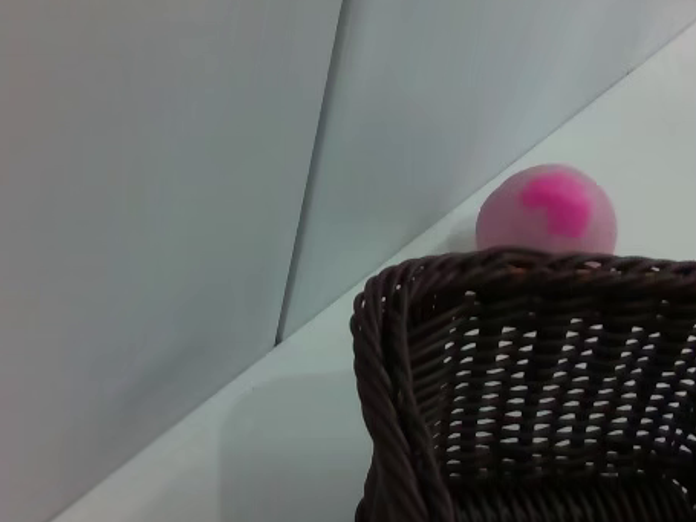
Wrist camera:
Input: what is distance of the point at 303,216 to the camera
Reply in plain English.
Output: From the lens, the point at 303,216 is about 36.8 centimeters away.
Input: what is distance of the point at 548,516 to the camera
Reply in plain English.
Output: From the lens, the point at 548,516 is about 36.8 centimeters away.
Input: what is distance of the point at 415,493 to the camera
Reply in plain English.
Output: From the lens, the point at 415,493 is about 24.4 centimeters away.
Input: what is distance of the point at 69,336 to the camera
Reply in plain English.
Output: From the lens, the point at 69,336 is about 28.3 centimeters away.
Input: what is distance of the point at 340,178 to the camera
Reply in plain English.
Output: From the lens, the point at 340,178 is about 37.6 centimeters away.
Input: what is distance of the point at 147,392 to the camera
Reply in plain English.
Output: From the lens, the point at 147,392 is about 34.2 centimeters away.
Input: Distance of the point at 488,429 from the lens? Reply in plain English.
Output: Relative to the camera, the point at 488,429 sits at a depth of 36.5 centimeters.
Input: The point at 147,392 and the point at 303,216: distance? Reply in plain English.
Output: Measured in 3D, the distance from the point at 147,392 to the point at 303,216 is 9.1 centimeters.
